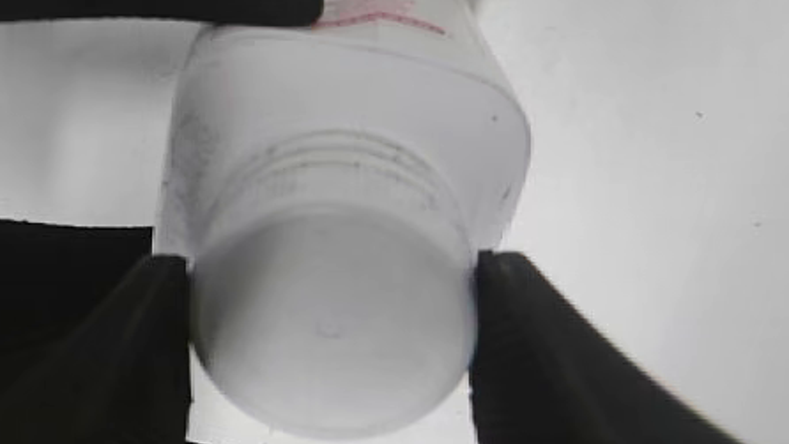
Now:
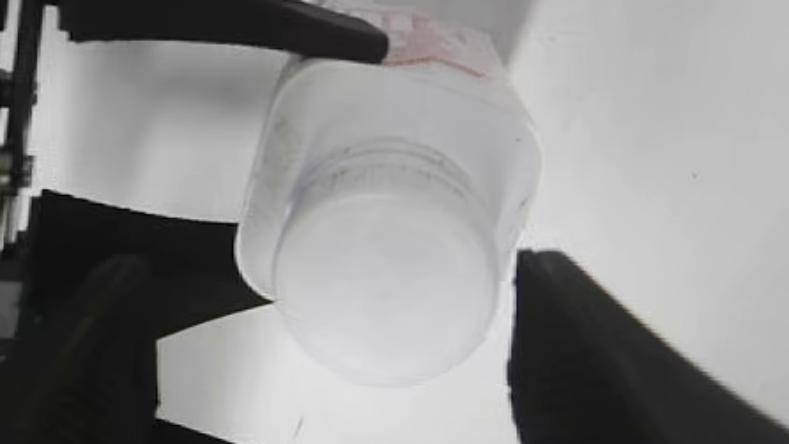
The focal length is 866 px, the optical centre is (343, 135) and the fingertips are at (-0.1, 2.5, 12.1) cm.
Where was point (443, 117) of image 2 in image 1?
[394, 97]
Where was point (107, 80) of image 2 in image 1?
[2, 57]
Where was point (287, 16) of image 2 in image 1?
out of view
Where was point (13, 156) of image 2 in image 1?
out of view
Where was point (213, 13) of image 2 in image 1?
out of view
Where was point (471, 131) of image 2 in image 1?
[432, 113]
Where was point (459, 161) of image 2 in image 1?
[420, 152]
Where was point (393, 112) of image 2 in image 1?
[330, 95]
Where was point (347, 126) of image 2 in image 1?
[273, 116]
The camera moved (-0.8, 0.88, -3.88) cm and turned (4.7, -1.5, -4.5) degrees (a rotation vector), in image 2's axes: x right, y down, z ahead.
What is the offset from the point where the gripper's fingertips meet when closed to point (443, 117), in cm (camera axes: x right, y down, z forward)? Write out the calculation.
Same point in image 1: (394, 97)
Lens distortion: small
With the camera's turn undone = (394, 97) rotated by (-4.7, 1.5, 4.5) degrees = (417, 173)
Parallax in y = 173 - 117 = 56 px
Pixels from centre = 173 - 135 = 38 px
Depth = (focal length * move down - pixels from centre * move ahead) / parallax = (866 * 0.88 - 38 * (-3.88)) / 56 = (762.08 - (-147.44)) / 56 = 909.52 / 56 = 16.2 cm
Right of the camera = (x - centre x) * depth / focal length = (443 - 343) * 16.2 / 866 = 1.9 cm
Down from the camera = (y - centre y) * depth / focal length = (117 - 135) * 16.2 / 866 = -0.3 cm
Offset = (right, down, depth) - fingertips = (1.9, -0.3, 16.2) - (-0.1, 2.5, 12.1) = (2.0, -2.8, 4.1) cm
Between the fingers? no
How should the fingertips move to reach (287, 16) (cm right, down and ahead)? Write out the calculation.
Same point in image 1: out of view, so can't triangulate
Depth: about 17.5 cm
Right of the camera = (x - centre x) * depth / focal length = (287 - 343) * 17.5 / 866 = -1.1 cm
Down from the camera = (y - centre y) * depth / focal length = (16 - 135) * 17.5 / 866 = -2.4 cm
Offset = (right, down, depth) - fingertips = (-1.1, -2.4, 17.5) - (-0.1, 2.5, 12.1) = (-1.0, -4.9, 5.4) cm
Between the fingers? no
